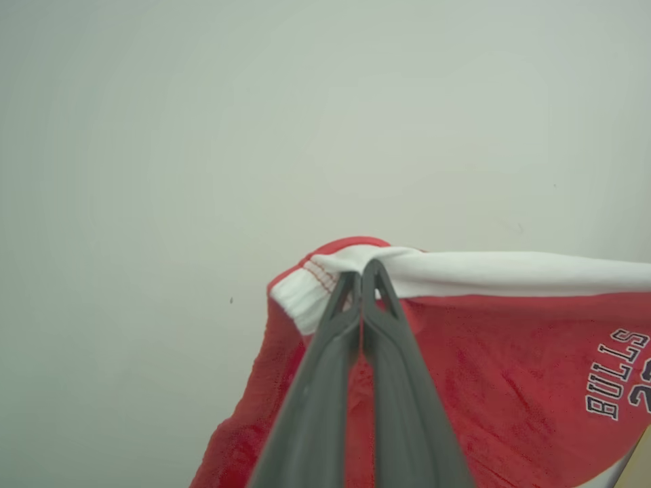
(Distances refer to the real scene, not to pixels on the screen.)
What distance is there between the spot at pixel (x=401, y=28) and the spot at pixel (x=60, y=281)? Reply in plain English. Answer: My estimate is 49.0 centimeters.
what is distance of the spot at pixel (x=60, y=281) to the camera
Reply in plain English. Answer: Around 35.6 centimeters.
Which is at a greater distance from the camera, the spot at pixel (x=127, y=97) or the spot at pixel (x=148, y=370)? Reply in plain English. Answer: The more distant is the spot at pixel (x=148, y=370).
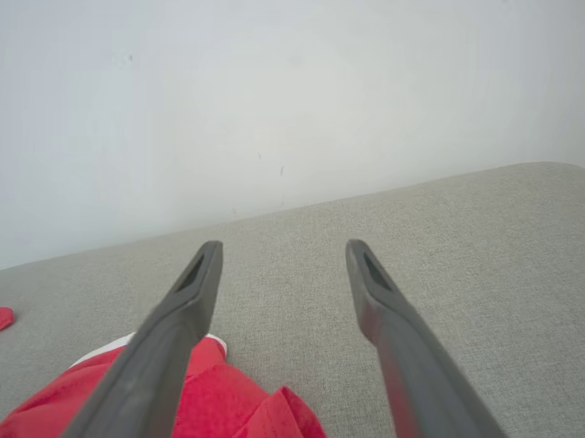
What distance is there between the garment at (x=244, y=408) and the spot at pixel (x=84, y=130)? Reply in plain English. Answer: My estimate is 54.9 centimeters.
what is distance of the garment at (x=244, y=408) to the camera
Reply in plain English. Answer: Around 19.9 centimeters.
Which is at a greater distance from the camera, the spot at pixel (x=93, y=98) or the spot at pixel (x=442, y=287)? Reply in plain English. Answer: The more distant is the spot at pixel (x=93, y=98).
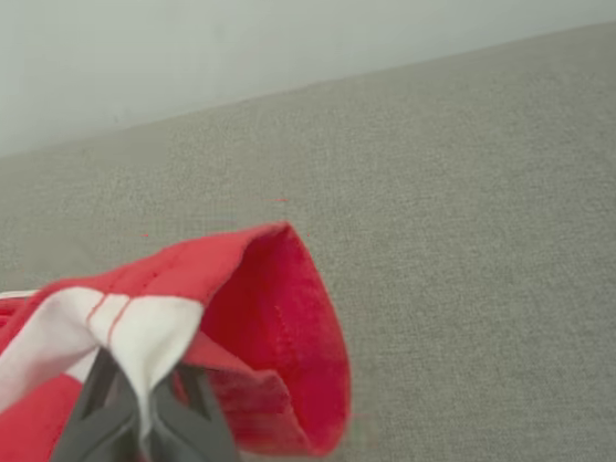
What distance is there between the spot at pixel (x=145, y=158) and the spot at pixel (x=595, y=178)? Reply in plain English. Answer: My estimate is 26.0 centimeters.
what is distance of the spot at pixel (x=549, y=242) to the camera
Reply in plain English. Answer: Around 27.5 centimeters.
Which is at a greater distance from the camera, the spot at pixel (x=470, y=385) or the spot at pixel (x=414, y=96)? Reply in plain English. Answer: The more distant is the spot at pixel (x=414, y=96).
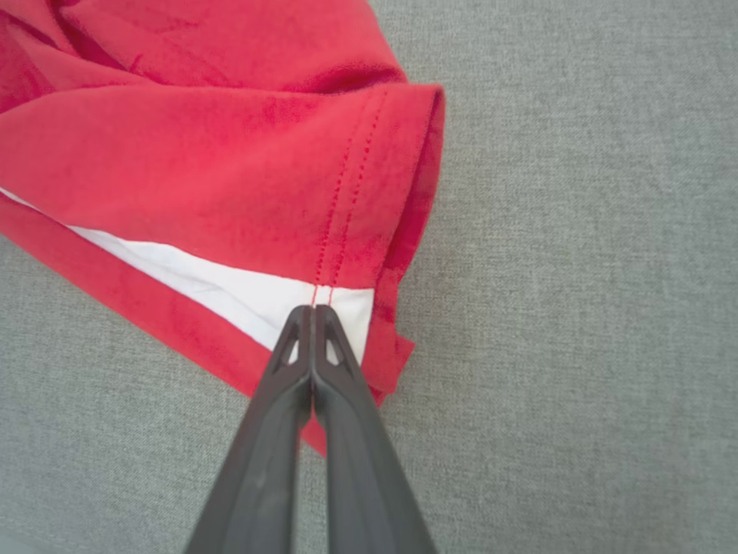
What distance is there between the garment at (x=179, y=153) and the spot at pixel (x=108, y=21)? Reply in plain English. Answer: My estimate is 6.6 centimeters.
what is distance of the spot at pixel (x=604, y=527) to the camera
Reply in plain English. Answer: Around 11.4 centimeters.
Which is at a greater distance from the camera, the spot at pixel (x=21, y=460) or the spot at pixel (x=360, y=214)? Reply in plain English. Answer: The more distant is the spot at pixel (x=21, y=460).
